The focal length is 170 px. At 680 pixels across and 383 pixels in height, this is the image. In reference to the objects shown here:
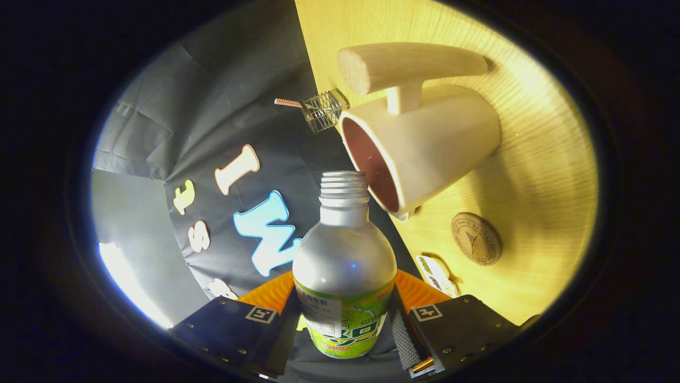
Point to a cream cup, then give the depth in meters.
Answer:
[419,146], 0.067 meters

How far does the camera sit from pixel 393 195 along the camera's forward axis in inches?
4.46

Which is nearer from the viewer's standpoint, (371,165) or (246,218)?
(371,165)

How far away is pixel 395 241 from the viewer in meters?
0.60

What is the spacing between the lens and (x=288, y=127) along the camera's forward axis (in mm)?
674

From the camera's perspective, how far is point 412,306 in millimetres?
74

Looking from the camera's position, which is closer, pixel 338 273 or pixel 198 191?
pixel 338 273

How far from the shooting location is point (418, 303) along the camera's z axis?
0.08 metres

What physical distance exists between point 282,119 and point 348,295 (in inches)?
32.10

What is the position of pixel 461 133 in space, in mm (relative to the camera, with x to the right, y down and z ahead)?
(59, -38, 68)

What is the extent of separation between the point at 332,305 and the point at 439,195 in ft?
0.66

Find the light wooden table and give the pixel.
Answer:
(536, 181)

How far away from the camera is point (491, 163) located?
0.10m

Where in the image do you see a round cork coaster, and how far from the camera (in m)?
[476, 238], 0.156 m

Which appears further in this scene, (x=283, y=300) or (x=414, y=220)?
(x=414, y=220)

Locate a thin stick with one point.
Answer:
[287, 103]

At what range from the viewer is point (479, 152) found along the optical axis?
0.246 ft

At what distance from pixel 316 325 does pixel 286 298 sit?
0.04 m

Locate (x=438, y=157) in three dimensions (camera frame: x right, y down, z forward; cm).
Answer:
(4.3, -2.1, 7.0)

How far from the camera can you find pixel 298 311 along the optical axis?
9.5cm

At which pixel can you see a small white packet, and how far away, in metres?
(437, 274), 0.326 metres

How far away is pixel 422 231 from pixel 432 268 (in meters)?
0.12

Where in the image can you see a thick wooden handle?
(409, 66)
